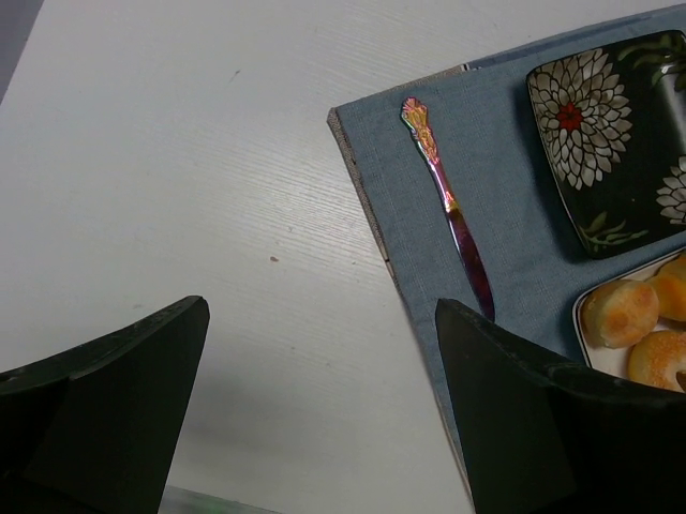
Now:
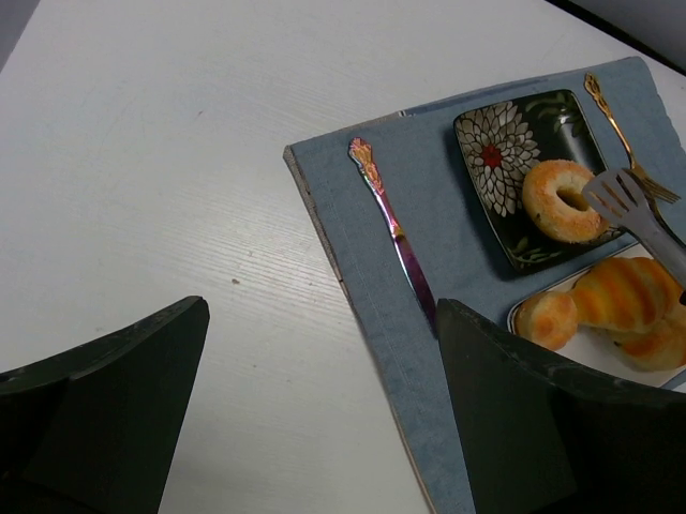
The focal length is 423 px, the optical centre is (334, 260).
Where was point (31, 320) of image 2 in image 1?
[72, 296]
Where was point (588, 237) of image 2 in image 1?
[680, 215]
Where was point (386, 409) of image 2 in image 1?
[430, 398]
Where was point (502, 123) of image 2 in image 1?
[586, 76]
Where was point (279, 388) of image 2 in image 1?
[317, 371]
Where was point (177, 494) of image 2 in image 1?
[215, 469]
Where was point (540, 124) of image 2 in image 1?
[635, 76]
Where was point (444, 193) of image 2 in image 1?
[509, 161]
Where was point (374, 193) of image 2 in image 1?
[428, 162]
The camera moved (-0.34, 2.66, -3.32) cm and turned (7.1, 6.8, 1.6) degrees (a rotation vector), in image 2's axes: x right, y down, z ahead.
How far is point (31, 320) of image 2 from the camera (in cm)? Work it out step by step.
Match in image 1: (72, 296)
Lens distortion: small
Without the rotation = (72, 296) rotated by (-7.1, -6.8, -1.6) degrees = (-8, 364)
Shift in y = 364 − 320 = 44 px
Pixels from centre = 364 − 260 = 104 px
Depth = (focal length × move down − pixels from centre × move ahead) ÷ shift = (423 × 2.66 − 104 × (-3.32)) ÷ 44 = (1125.18 − (-345.28)) ÷ 44 = 1470.46 ÷ 44 = 33.4 cm
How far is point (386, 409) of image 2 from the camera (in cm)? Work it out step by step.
Match in image 1: (430, 398)
Lens distortion: small
Without the rotation = (430, 398) rotated by (-7.1, -6.8, -1.6) degrees = (386, 453)
Shift in y = 453 − 409 = 44 px
Pixels from centre = 453 − 260 = 193 px
Depth = (focal length × move down − pixels from centre × move ahead) ÷ shift = (423 × 2.66 − 193 × (-3.32)) ÷ 44 = (1125.18 − (-640.76)) ÷ 44 = 1765.94 ÷ 44 = 40.1 cm
